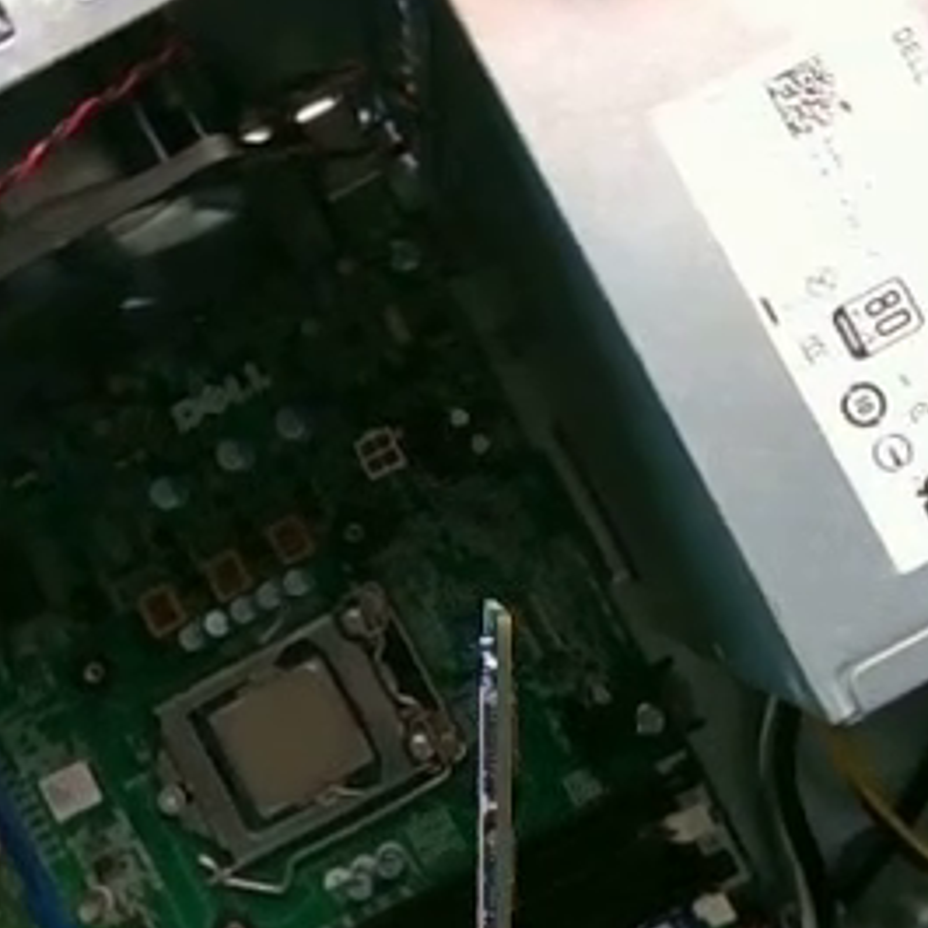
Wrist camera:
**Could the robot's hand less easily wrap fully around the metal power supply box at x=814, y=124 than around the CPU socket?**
yes

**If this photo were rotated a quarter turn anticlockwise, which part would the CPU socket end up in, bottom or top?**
bottom

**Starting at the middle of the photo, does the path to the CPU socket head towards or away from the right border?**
away from

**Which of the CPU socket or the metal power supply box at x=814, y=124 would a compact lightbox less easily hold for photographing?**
the metal power supply box

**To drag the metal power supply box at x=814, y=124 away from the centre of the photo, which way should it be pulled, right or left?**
right

